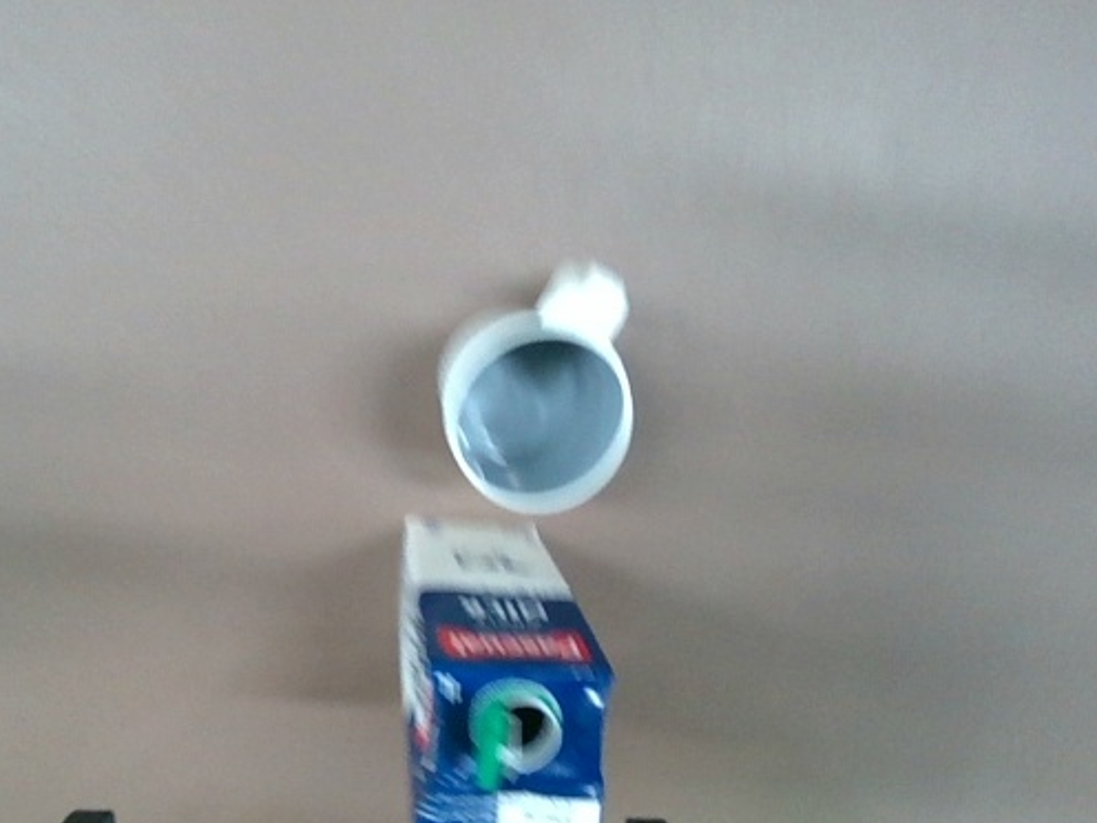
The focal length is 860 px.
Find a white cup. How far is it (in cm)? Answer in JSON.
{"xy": [534, 386], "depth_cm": 47.3}
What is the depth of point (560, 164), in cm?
43.8
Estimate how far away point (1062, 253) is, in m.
0.463
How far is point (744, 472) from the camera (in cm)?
49.2
